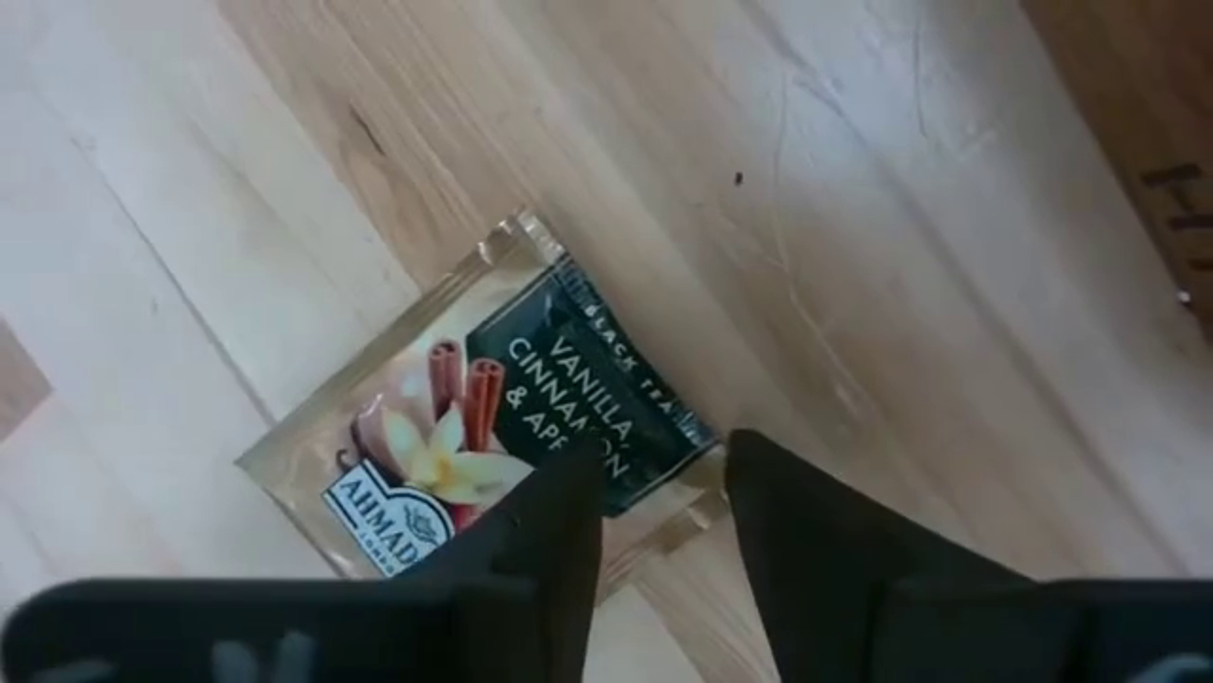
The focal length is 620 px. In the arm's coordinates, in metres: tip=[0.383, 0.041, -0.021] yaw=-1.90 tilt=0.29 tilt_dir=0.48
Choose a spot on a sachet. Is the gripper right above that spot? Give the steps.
Sachet: at (652, 456)
Spot straight below the gripper: (669, 451)
Offset right in the image ≈ -0.001 m
Offset up in the image ≈ 0.003 m
Image right, in the arm's axes = (cos(yaw), sin(yaw)) = (cos(-1.90), sin(-1.90)) = (-0.323, -0.946)
Image up, in the arm's axes = (-sin(yaw), cos(yaw)) = (0.946, -0.323)
Move = offset right × image right + offset up × image up = -0.001 × (-0.323, -0.946) + 0.003 × (0.946, -0.323) = (0.003, 0.000) m
New position = tip + move = (0.383, 0.041) + (0.003, 0.000) = (0.386, 0.041) m
Distance to move = √(0.003² + 0.000²) = 0.003 m
Lined up (within 0.02 m)? 0.003 < 0.02, so yes
